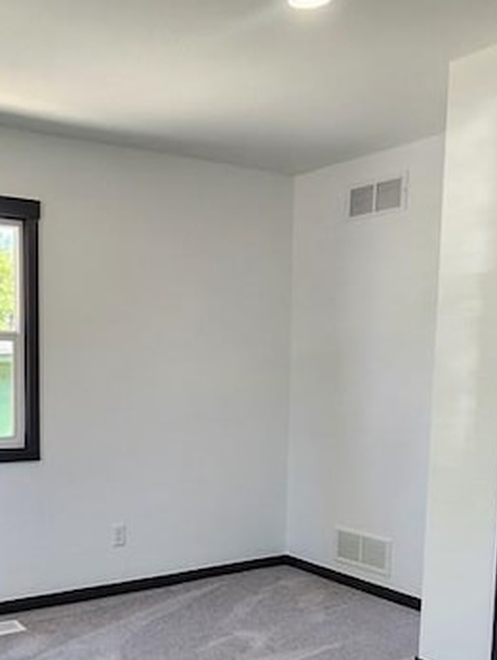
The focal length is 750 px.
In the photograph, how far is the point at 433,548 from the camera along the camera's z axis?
3401 mm

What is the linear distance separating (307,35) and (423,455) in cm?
237

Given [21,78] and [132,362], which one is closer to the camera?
[21,78]

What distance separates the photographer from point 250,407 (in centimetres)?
502

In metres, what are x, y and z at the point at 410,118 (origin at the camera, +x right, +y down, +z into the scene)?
(0.76, -1.00, 4.18)

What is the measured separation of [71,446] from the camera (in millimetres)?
4133

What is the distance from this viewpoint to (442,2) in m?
2.92

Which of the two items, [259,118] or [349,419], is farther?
[349,419]

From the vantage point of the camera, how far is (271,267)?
517 cm

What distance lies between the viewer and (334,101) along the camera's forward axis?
385 centimetres

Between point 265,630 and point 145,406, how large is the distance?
4.87 feet

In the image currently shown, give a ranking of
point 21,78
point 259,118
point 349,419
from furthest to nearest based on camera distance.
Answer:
point 349,419 > point 259,118 > point 21,78

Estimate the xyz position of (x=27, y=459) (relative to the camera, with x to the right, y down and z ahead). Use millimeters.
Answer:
(-1216, 714, 3947)

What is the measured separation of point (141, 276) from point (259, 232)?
0.97 meters

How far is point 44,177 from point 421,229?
209cm

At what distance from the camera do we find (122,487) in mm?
4343

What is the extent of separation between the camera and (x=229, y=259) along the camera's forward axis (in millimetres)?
4939

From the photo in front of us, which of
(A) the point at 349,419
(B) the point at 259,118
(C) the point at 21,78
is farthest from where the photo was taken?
(A) the point at 349,419

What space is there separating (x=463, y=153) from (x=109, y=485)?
2.46 metres

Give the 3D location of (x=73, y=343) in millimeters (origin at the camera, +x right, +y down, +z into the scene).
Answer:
(-993, 83, 4170)

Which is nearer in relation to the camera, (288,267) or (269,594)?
(269,594)

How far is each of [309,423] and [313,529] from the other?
711mm

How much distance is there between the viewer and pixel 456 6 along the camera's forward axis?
2.96 m
